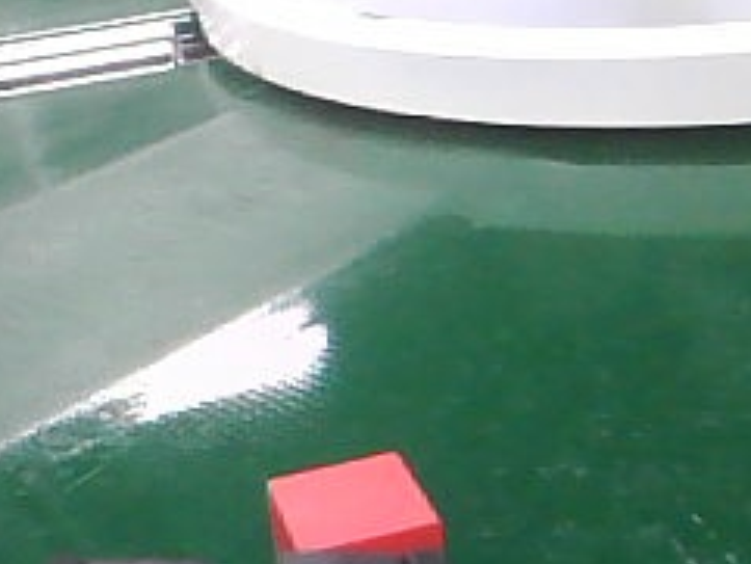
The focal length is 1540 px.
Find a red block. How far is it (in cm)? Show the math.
Location: (363, 503)
Endpoints: (273, 513), (429, 500)
Span in pixels = sqrt((429 - 273)^2 + (513 - 500)^2) = 157 px
Real span ≈ 3.8 cm
Depth = focal length * real span / span in pixels = 1540 * 3.8 / 157 = 37.3 cm
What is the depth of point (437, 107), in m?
0.695
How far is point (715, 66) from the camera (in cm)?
63.7
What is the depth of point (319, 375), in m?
0.507
